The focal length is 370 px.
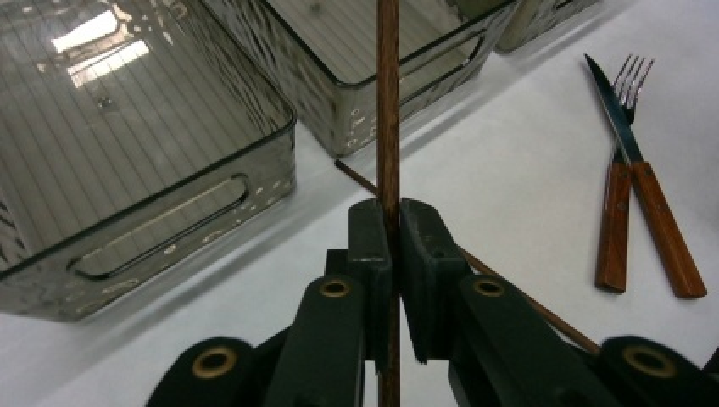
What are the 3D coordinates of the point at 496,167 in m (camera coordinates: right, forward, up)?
(0.100, 0.264, 0.026)

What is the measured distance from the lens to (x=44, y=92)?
250mm

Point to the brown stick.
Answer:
(389, 102)

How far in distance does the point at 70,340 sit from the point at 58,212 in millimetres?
76

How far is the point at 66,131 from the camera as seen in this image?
0.787 feet

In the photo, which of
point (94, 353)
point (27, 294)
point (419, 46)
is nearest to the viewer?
point (27, 294)

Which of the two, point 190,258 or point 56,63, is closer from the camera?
point 190,258

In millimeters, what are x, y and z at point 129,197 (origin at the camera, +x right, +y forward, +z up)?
(-141, 226, 3)

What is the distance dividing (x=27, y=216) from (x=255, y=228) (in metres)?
0.132

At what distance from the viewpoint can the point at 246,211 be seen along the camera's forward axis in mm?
216

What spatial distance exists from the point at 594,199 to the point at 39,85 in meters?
0.398

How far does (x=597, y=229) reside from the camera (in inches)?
9.93

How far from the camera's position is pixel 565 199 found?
259mm

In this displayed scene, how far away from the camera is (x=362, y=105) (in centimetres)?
20.6

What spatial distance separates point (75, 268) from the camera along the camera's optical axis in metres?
0.155

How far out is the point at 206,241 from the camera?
0.213 m

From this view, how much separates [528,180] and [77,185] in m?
0.299

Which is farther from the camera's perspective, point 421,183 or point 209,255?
point 421,183
